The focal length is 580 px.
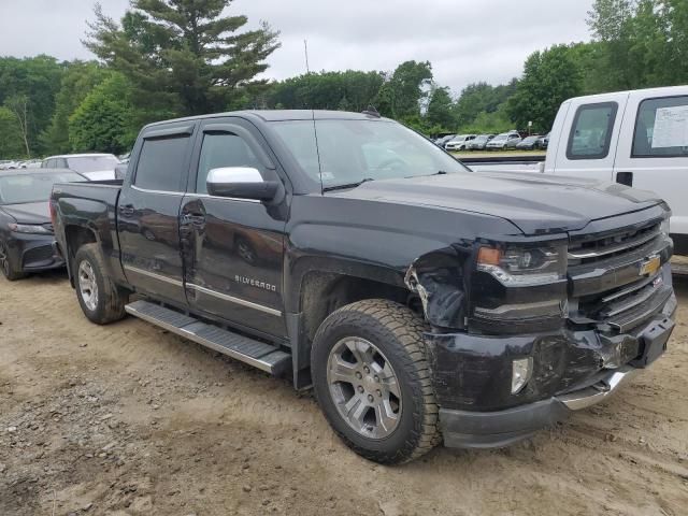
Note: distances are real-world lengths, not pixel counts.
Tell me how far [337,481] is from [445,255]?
1.32 meters

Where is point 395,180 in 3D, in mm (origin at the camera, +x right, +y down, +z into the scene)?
(318, -486, 3635)

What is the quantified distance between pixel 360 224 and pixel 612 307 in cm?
130

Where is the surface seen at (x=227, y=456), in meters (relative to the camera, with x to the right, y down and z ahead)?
(-0.66, 1.12, 3.30)

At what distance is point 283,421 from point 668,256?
2504mm

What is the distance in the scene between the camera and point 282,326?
140 inches

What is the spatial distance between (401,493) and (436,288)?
41.6 inches

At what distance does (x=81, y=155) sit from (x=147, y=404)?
46.0ft

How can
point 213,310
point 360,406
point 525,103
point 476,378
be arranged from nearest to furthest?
point 476,378, point 360,406, point 213,310, point 525,103

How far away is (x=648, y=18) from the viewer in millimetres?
32531

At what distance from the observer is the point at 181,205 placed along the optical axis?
4.16m

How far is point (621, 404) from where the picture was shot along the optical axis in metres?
3.63

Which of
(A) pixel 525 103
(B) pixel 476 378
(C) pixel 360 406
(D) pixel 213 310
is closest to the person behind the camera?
(B) pixel 476 378

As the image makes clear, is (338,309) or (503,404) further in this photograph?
(338,309)

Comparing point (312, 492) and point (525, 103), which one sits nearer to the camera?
point (312, 492)

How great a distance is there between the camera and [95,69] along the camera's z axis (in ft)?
225

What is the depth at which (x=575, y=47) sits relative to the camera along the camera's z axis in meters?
71.2

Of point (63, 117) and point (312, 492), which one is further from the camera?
point (63, 117)

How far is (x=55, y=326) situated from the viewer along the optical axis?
5914 mm

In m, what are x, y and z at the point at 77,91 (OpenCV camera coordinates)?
(-30.70, -19.16, 67.31)

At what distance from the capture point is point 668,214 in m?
3.38

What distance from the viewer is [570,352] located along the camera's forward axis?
2.62 m

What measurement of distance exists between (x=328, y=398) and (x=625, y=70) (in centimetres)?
3801
